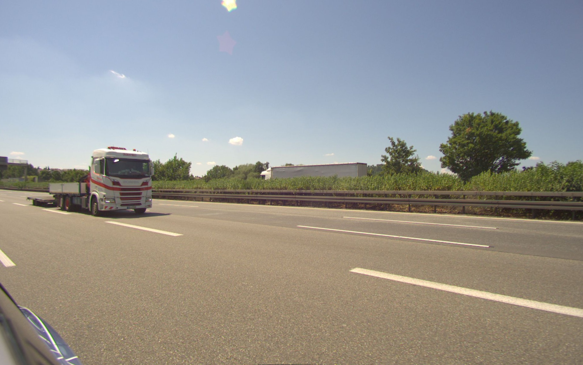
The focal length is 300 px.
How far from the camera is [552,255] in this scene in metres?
6.44

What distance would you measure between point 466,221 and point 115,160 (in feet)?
60.2

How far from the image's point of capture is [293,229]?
427 inches

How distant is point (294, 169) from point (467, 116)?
22265 millimetres

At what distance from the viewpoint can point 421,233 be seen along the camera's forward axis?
9.65 m

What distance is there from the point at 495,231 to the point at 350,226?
466 cm

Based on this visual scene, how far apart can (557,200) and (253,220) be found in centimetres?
1306

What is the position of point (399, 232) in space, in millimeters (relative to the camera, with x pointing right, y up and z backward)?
(3676, -1611, -9910)

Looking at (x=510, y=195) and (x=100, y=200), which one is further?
(x=100, y=200)

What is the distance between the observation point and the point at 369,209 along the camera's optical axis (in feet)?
61.5

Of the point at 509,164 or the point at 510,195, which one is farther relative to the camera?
the point at 509,164

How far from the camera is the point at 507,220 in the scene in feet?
42.6

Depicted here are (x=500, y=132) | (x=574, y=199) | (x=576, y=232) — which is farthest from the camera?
(x=500, y=132)

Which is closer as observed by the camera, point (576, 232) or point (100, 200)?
point (576, 232)

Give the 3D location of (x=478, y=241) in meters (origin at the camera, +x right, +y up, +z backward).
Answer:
(5.11, -1.55, -8.09)

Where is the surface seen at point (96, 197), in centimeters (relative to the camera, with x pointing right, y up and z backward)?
(-1044, -87, -1662)

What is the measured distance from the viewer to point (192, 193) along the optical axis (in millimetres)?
31071

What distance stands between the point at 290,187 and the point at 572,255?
17.8 m

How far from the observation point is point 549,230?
10039 mm

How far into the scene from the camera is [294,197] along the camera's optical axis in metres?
22.2

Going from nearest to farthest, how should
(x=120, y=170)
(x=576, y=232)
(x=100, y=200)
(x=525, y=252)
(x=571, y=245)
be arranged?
(x=525, y=252), (x=571, y=245), (x=576, y=232), (x=100, y=200), (x=120, y=170)

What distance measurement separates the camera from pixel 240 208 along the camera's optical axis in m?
22.6

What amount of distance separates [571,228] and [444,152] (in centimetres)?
2757
